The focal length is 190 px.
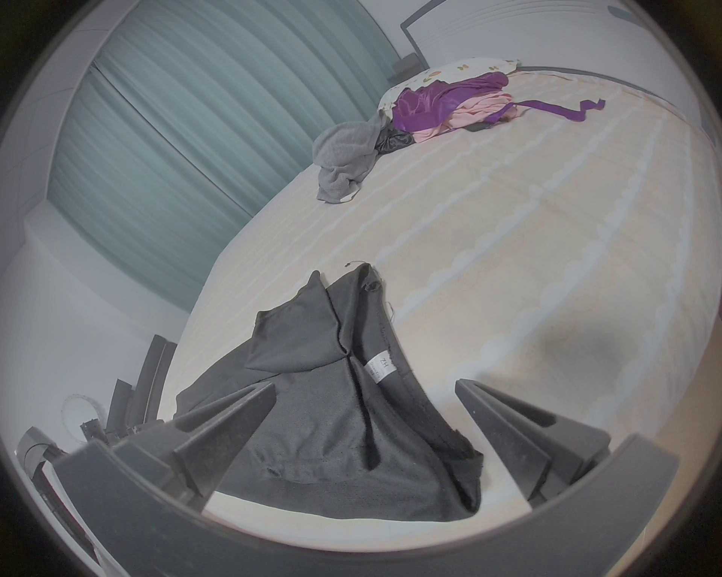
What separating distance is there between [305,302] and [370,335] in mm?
104

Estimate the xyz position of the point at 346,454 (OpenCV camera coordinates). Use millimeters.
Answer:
(-10, 118, 113)

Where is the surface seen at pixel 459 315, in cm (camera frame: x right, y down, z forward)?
(7.6, 2.0, 14.0)

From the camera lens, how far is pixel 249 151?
113.5 centimetres

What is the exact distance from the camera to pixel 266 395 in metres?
0.080

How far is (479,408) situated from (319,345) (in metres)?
0.148

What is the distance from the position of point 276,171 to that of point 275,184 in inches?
4.19

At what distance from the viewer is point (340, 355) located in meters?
0.163

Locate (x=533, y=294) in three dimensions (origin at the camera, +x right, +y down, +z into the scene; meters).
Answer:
(0.124, 0.004, 0.112)

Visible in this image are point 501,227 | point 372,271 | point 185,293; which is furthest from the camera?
point 185,293

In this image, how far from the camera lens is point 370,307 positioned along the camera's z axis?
0.189 metres

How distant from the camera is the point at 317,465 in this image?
118mm

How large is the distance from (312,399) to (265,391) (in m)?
0.094

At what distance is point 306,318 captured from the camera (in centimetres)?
22.5

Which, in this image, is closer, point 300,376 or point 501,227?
point 501,227

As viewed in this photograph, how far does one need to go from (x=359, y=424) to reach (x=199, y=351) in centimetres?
57.6

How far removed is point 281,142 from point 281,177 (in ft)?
0.867

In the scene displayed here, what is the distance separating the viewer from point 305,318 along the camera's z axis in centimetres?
22.7

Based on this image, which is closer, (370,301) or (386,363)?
(386,363)

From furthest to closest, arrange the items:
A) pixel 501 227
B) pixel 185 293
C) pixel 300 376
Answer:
pixel 185 293
pixel 300 376
pixel 501 227

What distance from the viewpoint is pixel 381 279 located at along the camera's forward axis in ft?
0.678

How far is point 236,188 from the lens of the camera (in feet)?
4.229

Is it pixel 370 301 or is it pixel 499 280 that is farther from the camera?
pixel 370 301
